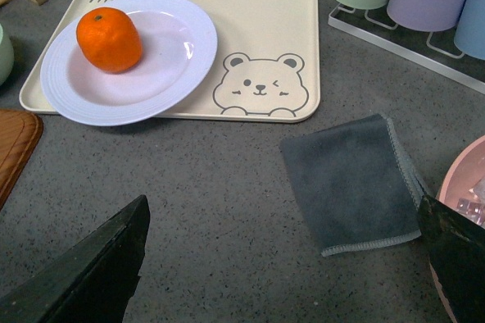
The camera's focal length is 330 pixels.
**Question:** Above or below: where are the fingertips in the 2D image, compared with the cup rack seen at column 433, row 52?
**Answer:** below

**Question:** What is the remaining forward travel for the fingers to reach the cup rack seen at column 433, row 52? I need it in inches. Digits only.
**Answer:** 12.5

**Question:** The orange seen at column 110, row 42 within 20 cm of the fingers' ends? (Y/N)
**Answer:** N

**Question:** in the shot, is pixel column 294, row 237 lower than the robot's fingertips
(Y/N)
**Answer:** Y

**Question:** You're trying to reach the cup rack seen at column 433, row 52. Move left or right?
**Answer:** right

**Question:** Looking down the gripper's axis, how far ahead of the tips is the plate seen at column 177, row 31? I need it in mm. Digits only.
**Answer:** 375

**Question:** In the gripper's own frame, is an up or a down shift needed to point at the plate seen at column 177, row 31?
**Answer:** down

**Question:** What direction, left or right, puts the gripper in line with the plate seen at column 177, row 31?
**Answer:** left

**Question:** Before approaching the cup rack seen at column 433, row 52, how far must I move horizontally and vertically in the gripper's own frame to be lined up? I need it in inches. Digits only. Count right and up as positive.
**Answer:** [8.6, -1.8]

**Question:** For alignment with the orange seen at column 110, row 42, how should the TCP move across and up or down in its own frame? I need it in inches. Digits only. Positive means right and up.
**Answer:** [-6.7, -1.2]

